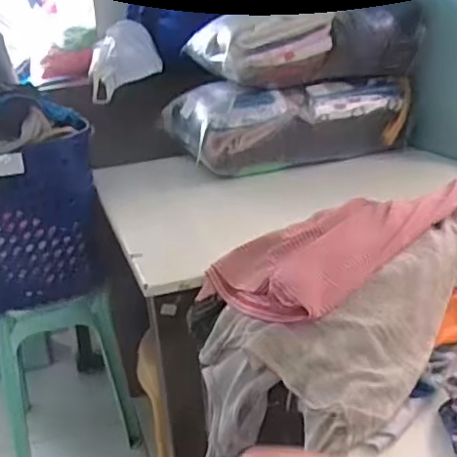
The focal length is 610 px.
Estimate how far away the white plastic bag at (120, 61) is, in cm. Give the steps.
Edge pixels: (88, 76), (152, 39)
Actual span ~ 20.6 cm
Span in the image = sqrt((152 - 88)**2 + (76 - 39)**2) = 74 px
Distance = focal length * actual span / span in the image = 610 * 20.6 / 74 = 169.8 cm
